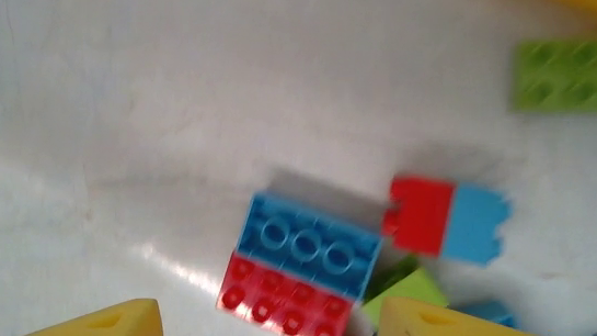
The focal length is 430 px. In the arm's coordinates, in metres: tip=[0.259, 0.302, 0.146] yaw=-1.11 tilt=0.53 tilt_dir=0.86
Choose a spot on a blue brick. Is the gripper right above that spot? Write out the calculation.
Blue brick: at (311, 244)
Where the gripper would land: (323, 238)
Error right in the picture ≈ -0.006 m
Error up in the picture ≈ -0.003 m
Picture right, in the arm's axes = (cos(yaw), sin(yaw)) = (cos(-1.11), sin(-1.11)) = (0.445, -0.896)
Picture up, in the arm's axes = (-sin(yaw), cos(yaw)) = (0.896, 0.445)
Move = error right × picture right + error up × picture up = -0.006 × (0.445, -0.896) + (-0.003) × (0.896, 0.445) = (-0.005, 0.004) m
New position = tip + move = (0.259, 0.302) + (-0.005, 0.004) = (0.254, 0.306) m
Distance to move = √((-0.005)² + 0.004²) = 0.006 m
Lined up (within 0.02 m)? 0.006 < 0.02, so yes
